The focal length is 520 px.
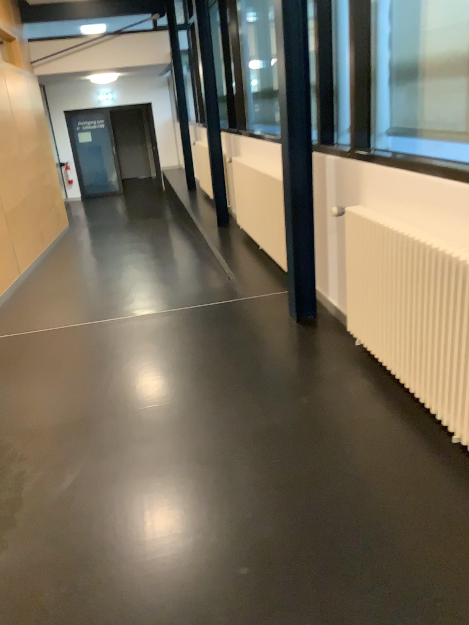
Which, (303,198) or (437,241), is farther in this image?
(303,198)

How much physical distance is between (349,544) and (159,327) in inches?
86.0

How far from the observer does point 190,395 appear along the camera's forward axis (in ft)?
8.99

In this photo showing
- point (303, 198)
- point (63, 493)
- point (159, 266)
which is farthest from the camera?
point (159, 266)

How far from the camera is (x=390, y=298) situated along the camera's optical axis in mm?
2523

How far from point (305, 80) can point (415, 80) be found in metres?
0.73

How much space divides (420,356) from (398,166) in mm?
907

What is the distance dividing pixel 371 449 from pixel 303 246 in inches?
62.2

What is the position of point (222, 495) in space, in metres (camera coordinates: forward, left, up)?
(2.02, 0.04, -0.74)

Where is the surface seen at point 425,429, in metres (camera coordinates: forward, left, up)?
(2.27, -0.84, -0.55)

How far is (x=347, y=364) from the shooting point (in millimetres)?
2877

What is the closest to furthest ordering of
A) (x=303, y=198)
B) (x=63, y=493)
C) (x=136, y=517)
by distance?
(x=136, y=517) < (x=63, y=493) < (x=303, y=198)

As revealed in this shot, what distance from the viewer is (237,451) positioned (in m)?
2.27

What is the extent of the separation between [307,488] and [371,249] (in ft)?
4.17

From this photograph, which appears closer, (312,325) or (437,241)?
(437,241)

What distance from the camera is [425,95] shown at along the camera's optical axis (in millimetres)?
2529

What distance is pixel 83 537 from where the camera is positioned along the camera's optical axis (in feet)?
6.17

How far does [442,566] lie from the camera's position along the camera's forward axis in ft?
5.35

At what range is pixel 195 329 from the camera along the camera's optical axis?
352 cm

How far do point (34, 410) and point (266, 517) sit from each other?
57.4 inches

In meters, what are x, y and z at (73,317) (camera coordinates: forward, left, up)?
(3.95, 1.23, -0.09)

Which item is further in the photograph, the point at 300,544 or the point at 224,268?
the point at 224,268

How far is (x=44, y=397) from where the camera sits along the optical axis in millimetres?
2838
